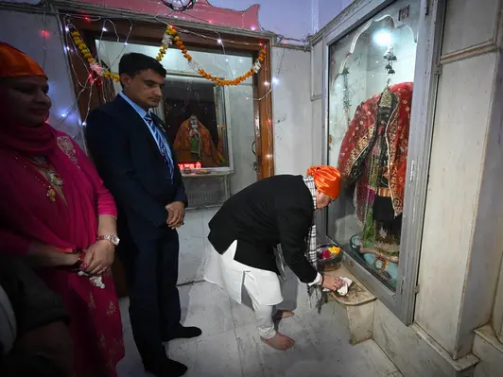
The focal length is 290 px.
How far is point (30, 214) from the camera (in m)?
0.97
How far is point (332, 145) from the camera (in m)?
2.19
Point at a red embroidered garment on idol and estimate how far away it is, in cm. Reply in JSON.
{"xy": [366, 140], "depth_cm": 176.8}
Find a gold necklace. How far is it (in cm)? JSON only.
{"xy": [47, 186], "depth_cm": 102.3}
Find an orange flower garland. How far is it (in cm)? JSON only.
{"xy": [160, 57], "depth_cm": 188.5}
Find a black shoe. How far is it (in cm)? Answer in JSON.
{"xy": [182, 334], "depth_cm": 179.0}
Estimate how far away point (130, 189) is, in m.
1.32
